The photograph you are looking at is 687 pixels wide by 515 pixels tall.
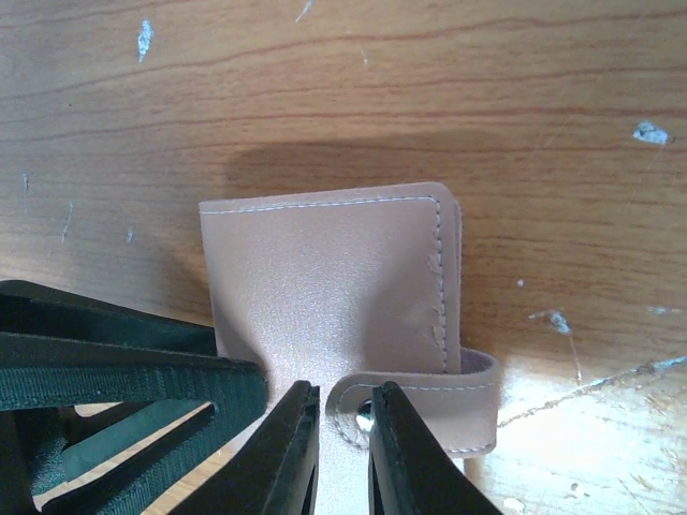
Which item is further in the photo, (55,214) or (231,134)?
(55,214)

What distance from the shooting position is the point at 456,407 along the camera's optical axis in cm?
10.0

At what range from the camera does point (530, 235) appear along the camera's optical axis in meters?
0.103

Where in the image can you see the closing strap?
[428,413]

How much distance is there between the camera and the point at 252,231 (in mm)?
113

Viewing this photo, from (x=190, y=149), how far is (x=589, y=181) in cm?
12.0

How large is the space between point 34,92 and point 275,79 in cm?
11.8

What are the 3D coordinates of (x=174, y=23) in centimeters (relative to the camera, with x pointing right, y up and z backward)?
(-5.5, 7.6, -13.5)

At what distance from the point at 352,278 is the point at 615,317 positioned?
0.063 metres

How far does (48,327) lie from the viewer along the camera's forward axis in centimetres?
12.4

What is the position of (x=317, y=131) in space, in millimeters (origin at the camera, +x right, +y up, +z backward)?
(-7, 36, -121)

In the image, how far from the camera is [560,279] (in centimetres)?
10.2

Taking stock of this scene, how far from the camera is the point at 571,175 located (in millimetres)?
96

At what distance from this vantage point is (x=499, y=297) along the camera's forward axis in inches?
4.28

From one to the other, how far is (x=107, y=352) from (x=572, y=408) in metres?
0.117

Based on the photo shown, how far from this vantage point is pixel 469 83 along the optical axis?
10.2cm

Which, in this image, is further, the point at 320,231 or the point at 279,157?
the point at 279,157

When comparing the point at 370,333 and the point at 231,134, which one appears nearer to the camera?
the point at 370,333
